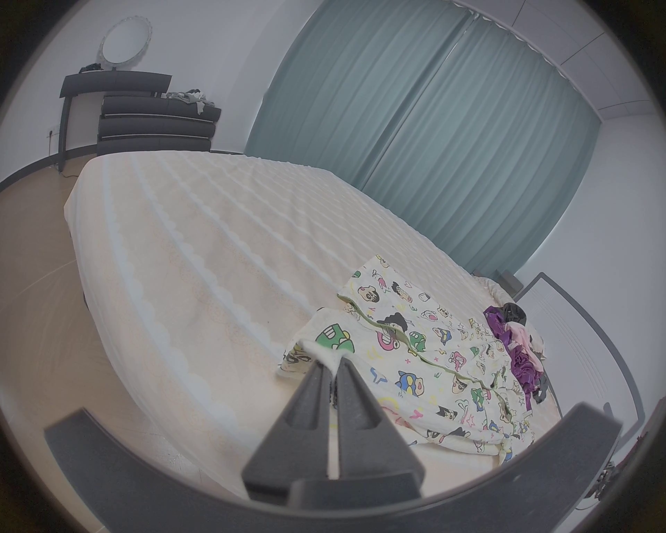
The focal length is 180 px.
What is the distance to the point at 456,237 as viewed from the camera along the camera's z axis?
1421 millimetres

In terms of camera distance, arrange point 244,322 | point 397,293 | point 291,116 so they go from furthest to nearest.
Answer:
1. point 291,116
2. point 397,293
3. point 244,322

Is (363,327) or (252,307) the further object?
(363,327)

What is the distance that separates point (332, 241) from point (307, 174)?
65.6 centimetres

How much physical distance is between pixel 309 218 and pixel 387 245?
29.2cm

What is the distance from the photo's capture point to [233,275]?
0.205 metres

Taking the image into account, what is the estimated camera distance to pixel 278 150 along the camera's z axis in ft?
5.708

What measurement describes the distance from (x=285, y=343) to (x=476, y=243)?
1830 mm

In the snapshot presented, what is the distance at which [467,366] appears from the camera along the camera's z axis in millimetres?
276

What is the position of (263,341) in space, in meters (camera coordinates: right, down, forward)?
(-0.067, 0.074, 0.163)

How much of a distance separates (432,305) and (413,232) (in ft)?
2.690

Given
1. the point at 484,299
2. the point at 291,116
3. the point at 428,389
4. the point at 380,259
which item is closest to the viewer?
the point at 428,389

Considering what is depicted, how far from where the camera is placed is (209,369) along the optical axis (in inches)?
4.68

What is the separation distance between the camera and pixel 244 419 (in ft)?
0.341

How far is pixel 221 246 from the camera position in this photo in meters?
0.227

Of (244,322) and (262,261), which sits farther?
(262,261)

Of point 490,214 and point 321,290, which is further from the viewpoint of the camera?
point 490,214

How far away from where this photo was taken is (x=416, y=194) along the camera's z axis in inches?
56.18

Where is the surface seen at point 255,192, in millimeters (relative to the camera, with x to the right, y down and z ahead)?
(-193, -185, 412)

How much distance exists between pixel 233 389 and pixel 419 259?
2.405ft

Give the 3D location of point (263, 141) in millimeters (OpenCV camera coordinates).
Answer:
(-795, -1446, 1761)

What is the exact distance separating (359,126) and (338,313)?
1.775 metres

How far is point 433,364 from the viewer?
0.239m
